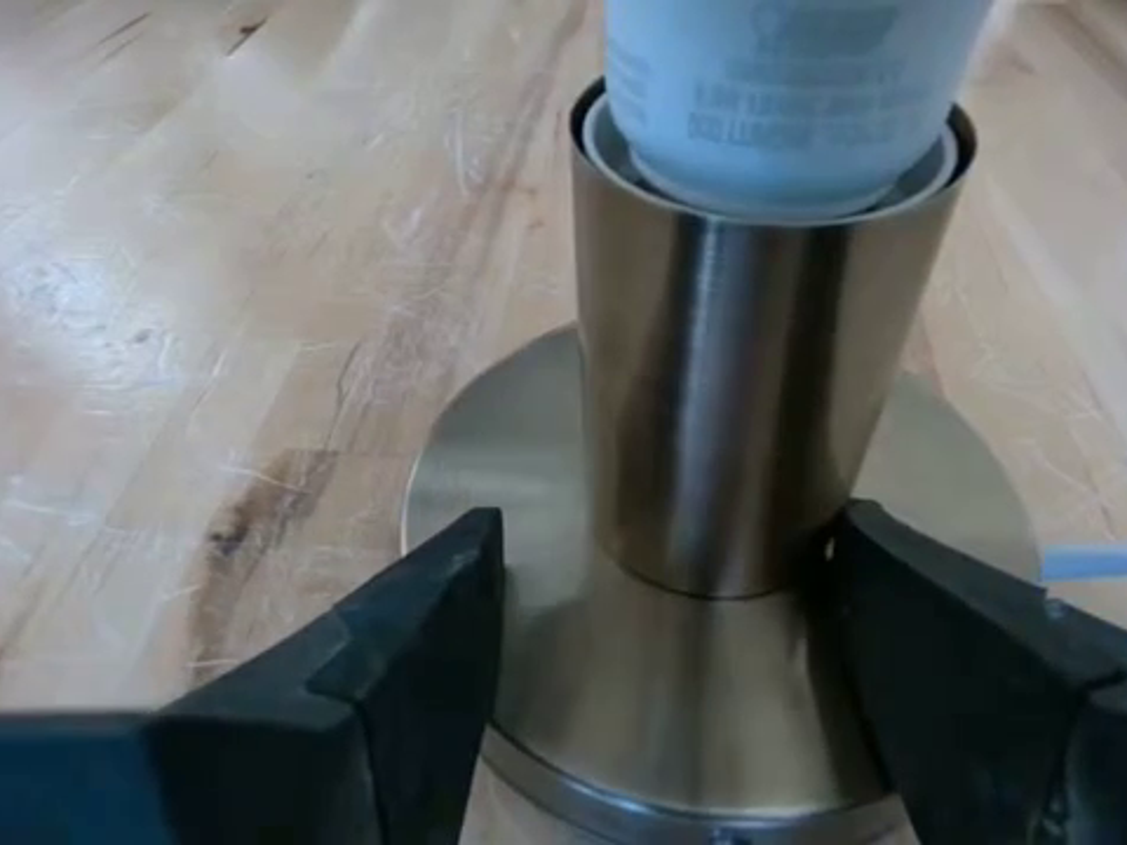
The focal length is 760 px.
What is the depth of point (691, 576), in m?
0.099
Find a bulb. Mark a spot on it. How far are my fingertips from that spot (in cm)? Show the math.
Where the fingertips would meet: pixel (662, 553), depth ≈ 10.9 cm
Bulb: pixel (778, 95), depth ≈ 5.9 cm
Forward = object depth - fingertip depth = 5.9 - 10.9 = -5.0 cm
Right of the fingertips ≈ 0.4 cm
Down from the fingertips ≈ -4.4 cm
Total distance = √(forward² + right² + down²) = √((-5.0)² + 0.4² + (-4.4)²) = 6.7 cm
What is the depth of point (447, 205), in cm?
20.1
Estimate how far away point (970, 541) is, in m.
0.112
